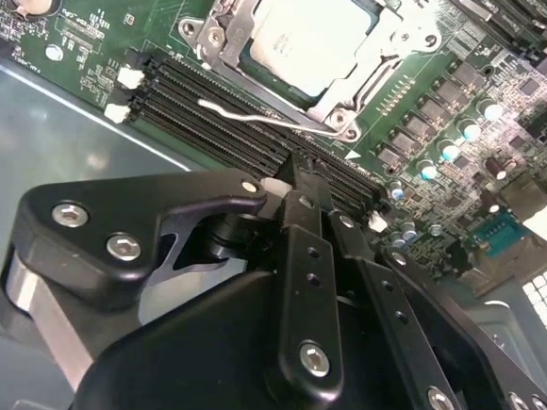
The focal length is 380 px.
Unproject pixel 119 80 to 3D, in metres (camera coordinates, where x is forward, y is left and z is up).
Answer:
(0.168, 0.070, 0.056)

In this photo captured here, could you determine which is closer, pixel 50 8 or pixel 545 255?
pixel 50 8

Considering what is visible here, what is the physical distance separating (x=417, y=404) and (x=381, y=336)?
1.6 cm

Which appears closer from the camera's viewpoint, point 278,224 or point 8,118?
point 278,224

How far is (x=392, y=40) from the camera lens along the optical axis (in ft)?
0.526

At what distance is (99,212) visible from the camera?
0.074 metres

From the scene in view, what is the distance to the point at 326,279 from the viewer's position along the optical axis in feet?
0.279

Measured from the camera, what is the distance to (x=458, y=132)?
0.188 meters

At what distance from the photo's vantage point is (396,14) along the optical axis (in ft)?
0.508

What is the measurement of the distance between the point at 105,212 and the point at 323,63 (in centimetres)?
12.6

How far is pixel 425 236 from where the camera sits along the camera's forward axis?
0.757 feet

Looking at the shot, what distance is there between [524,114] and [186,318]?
0.190 metres

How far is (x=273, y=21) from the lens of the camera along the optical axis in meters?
0.157

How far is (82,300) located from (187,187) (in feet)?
0.124

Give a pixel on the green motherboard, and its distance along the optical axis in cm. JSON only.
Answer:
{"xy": [449, 173], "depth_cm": 20.3}

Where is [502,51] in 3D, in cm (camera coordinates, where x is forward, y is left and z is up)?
(16.4, -10.3, 6.9)

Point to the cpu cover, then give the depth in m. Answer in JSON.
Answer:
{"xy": [223, 10], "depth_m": 0.158}

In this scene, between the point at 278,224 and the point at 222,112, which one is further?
the point at 222,112

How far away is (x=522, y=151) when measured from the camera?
19.2 centimetres
